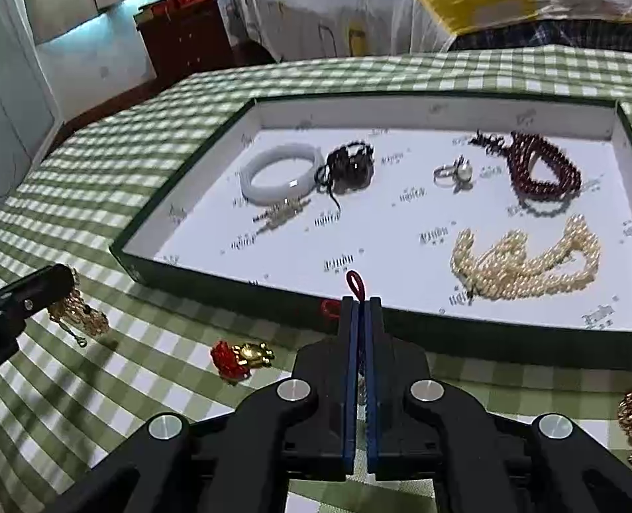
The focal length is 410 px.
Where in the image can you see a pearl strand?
[527, 263]

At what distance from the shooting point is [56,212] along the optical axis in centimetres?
39.7

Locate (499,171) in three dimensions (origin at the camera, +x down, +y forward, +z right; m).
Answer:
(-0.059, 0.263, 0.128)

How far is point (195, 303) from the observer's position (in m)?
0.250

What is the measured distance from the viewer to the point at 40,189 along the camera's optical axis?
45.9 centimetres

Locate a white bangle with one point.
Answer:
(277, 175)

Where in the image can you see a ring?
(454, 175)

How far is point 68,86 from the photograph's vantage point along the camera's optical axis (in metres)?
2.098

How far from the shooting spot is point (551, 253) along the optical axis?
0.655ft

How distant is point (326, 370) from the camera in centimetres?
9.2

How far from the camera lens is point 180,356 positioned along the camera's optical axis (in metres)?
0.224

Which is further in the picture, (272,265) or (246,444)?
(272,265)

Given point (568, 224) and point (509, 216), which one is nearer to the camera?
point (568, 224)

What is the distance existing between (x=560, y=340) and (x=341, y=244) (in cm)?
14.4

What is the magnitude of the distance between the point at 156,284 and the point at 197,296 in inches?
1.55

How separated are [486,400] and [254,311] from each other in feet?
0.427

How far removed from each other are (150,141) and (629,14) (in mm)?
928

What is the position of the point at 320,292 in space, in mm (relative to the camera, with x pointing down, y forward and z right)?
(20, 231, 2)

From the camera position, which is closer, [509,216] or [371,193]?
[509,216]

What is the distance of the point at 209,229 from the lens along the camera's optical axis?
0.977 ft
